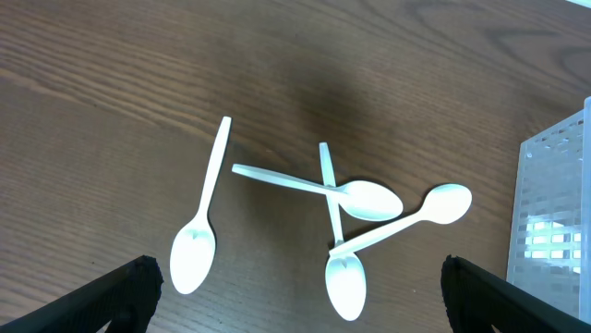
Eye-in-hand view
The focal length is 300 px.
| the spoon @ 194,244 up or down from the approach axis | down |
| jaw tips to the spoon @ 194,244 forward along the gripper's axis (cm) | 14 |
